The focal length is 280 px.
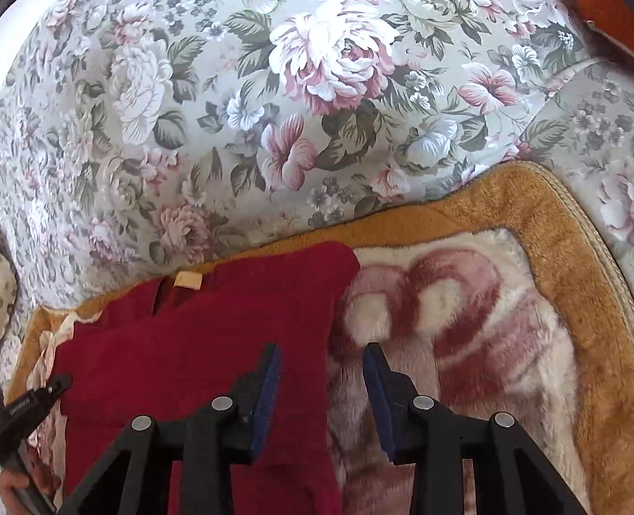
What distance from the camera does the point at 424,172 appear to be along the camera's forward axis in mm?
235

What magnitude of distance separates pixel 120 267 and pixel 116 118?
21.8cm

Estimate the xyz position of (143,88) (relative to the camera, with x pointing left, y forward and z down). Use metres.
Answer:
(0.201, 0.230, -0.204)

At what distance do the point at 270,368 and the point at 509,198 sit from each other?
218 mm

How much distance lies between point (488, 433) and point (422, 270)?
0.475 feet

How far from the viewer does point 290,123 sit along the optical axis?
231 mm

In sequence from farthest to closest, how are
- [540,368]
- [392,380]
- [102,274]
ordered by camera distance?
[102,274] → [540,368] → [392,380]

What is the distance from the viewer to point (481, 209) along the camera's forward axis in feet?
0.70

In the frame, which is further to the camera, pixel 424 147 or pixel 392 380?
pixel 424 147

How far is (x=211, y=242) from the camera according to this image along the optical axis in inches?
12.07

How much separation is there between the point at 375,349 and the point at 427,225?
15.7 cm

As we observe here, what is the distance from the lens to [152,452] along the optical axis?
51 mm

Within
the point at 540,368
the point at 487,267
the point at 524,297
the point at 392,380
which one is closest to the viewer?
the point at 392,380

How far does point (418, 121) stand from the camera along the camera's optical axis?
0.21 metres

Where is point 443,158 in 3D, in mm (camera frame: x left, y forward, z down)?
(-115, 224, -93)

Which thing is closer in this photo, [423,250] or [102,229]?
[423,250]

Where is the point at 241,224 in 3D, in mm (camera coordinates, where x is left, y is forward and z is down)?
(82, 290, -37)

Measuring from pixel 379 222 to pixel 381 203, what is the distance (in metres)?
0.02

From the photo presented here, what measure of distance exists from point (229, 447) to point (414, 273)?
173 millimetres

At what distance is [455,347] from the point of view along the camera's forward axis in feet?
0.49

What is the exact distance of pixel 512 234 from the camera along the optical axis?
0.591ft

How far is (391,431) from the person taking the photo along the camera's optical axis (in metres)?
0.07
